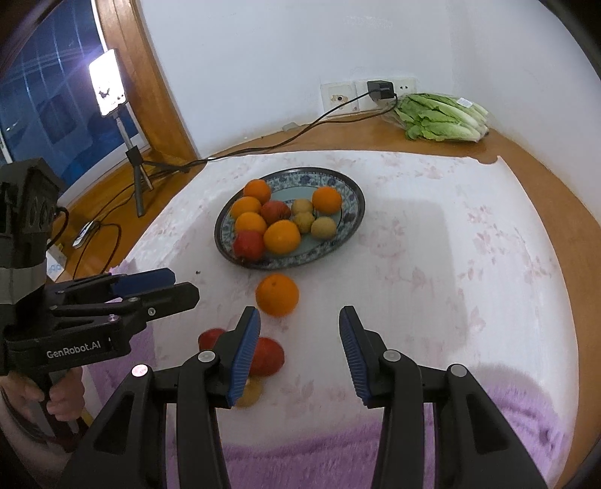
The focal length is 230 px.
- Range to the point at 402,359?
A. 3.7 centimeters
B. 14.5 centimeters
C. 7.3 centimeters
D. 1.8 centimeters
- C
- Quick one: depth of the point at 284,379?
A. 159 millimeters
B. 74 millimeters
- A
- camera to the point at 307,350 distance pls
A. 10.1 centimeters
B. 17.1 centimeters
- B
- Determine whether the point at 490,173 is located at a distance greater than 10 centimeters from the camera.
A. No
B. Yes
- B
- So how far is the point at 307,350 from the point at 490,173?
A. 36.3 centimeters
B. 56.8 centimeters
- A
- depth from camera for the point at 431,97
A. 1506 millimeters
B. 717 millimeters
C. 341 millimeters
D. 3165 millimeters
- C
